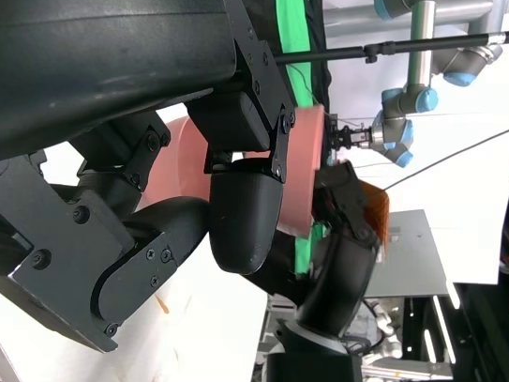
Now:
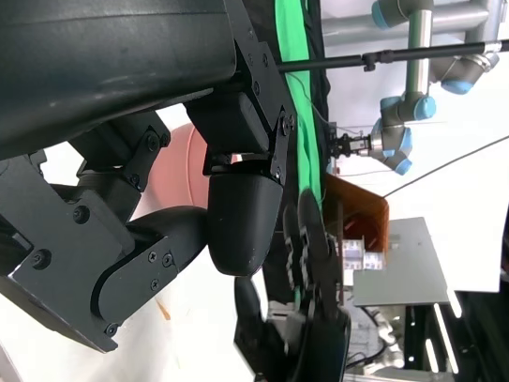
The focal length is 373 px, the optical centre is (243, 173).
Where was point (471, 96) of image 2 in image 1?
[474, 88]
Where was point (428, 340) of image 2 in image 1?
[427, 330]
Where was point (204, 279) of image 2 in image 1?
[204, 269]
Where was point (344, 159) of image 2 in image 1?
[345, 151]
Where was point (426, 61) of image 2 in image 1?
[429, 53]
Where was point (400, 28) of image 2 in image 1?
[403, 19]
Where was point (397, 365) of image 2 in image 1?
[396, 356]
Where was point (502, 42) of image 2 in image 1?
[506, 34]
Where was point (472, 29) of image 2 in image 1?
[476, 20]
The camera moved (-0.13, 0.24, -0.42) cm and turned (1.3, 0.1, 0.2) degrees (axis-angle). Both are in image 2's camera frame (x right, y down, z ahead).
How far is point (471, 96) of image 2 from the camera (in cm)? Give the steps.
Same point in image 1: (474, 88)
Lens distortion: small
Corrected for the turn = (474, 88) rotated by (-1.3, -0.1, -0.2) degrees = (472, 96)
Parallax in x = 472 - 471 = 1 px, too small to triangulate
Estimated depth: about 188.4 cm
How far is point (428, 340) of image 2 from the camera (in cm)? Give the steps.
Same point in image 1: (427, 330)
Lens distortion: small
Corrected for the turn = (427, 330) rotated by (-1.3, -0.1, -0.2) degrees = (429, 339)
Parallax in x = 429 - 428 = 1 px, too small to triangulate
Estimated depth: about 500.4 cm
